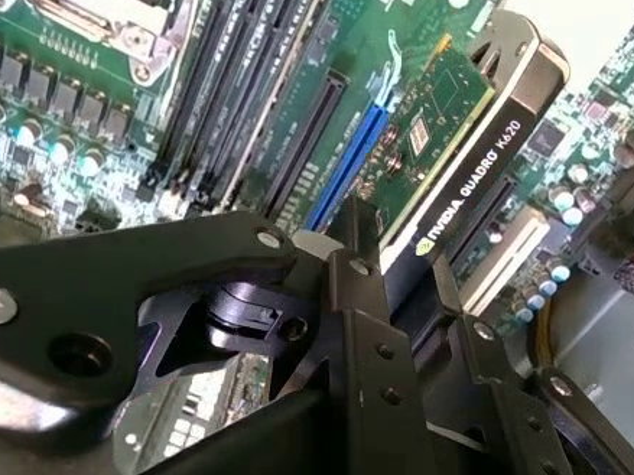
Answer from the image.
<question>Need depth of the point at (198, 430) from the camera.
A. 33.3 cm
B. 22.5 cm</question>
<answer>B.</answer>
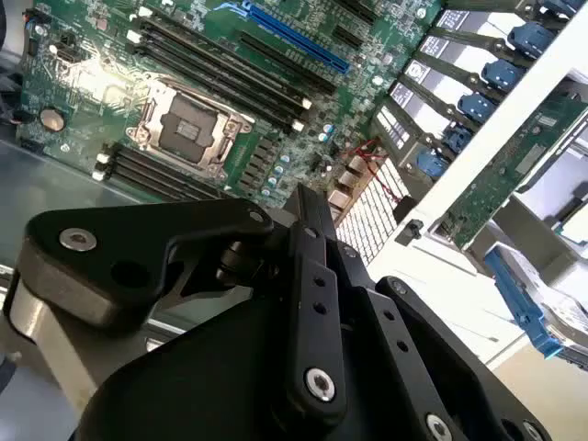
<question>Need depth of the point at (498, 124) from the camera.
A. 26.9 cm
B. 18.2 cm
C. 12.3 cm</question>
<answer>B.</answer>
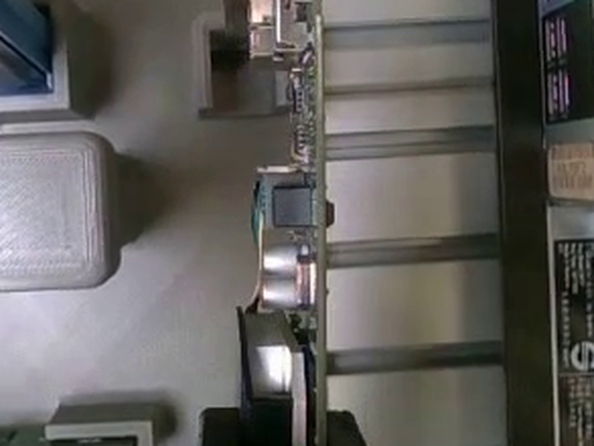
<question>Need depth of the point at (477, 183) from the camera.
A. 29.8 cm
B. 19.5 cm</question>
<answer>A.</answer>
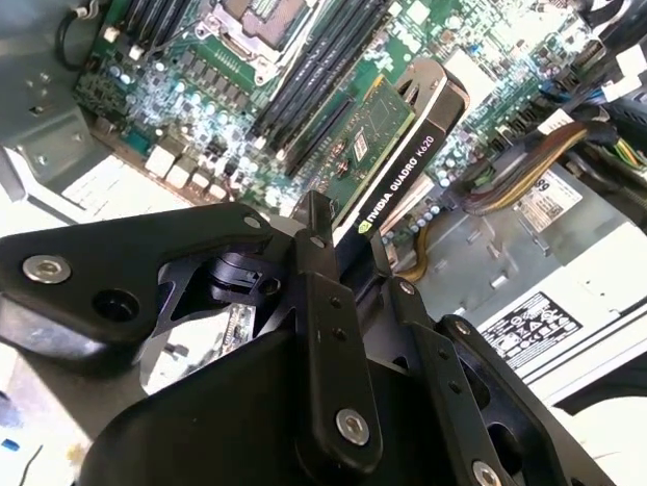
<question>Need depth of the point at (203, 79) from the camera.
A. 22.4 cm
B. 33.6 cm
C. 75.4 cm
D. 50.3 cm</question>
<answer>B.</answer>
